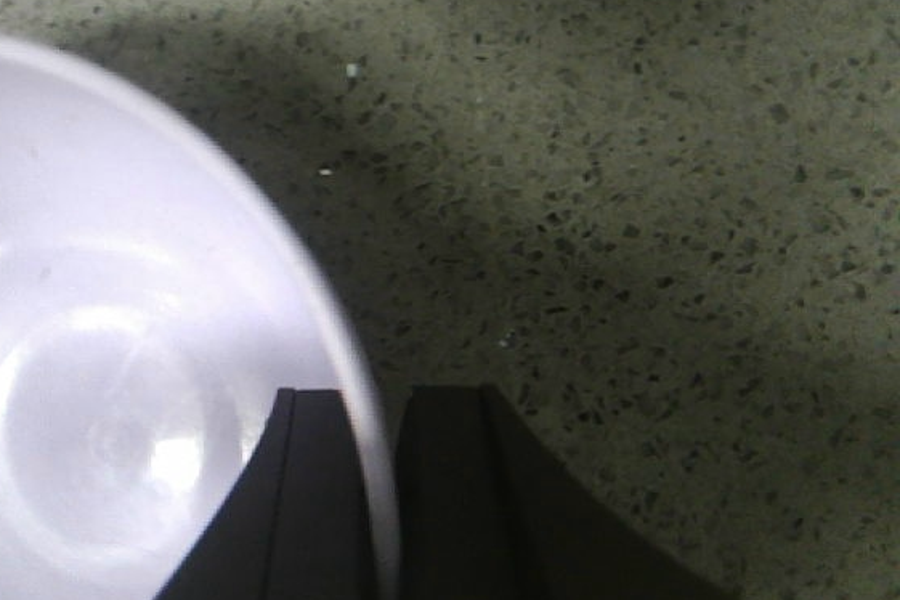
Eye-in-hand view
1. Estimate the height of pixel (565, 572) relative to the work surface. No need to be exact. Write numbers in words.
three inches
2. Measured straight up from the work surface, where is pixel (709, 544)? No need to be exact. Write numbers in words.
zero inches
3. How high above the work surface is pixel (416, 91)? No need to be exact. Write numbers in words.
zero inches
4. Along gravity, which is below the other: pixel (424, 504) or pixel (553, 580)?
pixel (424, 504)
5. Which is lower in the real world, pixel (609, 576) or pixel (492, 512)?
pixel (492, 512)
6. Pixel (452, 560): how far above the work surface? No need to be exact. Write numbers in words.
three inches
